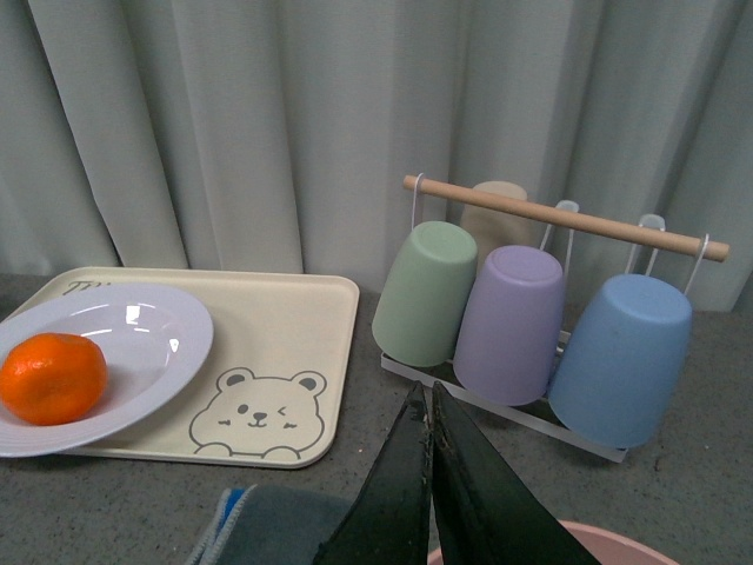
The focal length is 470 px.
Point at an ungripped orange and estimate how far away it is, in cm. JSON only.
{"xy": [53, 373], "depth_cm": 36.7}
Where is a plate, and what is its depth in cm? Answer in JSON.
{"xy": [153, 330], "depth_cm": 50.9}
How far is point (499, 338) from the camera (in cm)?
33.1
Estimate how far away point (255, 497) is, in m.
0.32
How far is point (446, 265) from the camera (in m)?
0.34
